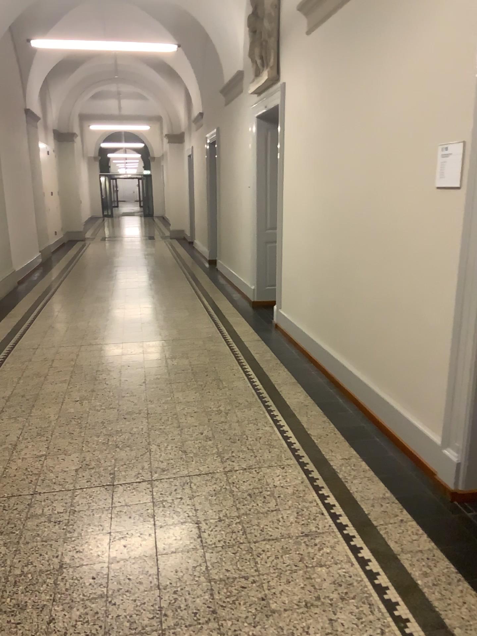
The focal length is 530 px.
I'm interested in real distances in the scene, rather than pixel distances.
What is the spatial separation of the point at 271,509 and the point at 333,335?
205 centimetres

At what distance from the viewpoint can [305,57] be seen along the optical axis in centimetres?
452

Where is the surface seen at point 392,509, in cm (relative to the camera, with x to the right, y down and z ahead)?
(75, 96, 254)

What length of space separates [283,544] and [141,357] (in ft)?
9.07

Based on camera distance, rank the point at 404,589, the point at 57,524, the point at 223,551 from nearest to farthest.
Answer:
the point at 404,589 < the point at 223,551 < the point at 57,524

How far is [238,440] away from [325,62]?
2958 millimetres

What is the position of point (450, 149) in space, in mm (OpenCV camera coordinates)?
(1036, -791, 2570)

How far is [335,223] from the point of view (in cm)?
410

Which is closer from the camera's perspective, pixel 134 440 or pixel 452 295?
pixel 452 295

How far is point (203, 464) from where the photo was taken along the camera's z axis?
298 centimetres

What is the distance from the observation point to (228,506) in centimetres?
259

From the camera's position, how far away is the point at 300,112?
4699mm

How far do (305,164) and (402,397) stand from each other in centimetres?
237

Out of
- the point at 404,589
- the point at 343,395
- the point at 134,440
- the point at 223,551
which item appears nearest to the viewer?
the point at 404,589

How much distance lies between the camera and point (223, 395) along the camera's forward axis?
395 cm

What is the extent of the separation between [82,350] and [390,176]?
3.22 m

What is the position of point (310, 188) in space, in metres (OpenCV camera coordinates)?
(0.64, -1.06, 4.58)

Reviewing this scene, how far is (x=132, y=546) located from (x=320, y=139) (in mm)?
3352

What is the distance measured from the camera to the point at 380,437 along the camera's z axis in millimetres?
3283

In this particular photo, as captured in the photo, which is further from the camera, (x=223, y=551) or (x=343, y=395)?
(x=343, y=395)

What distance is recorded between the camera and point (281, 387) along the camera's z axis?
13.4ft

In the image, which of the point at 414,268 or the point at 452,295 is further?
the point at 414,268

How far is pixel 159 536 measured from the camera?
2.36 meters
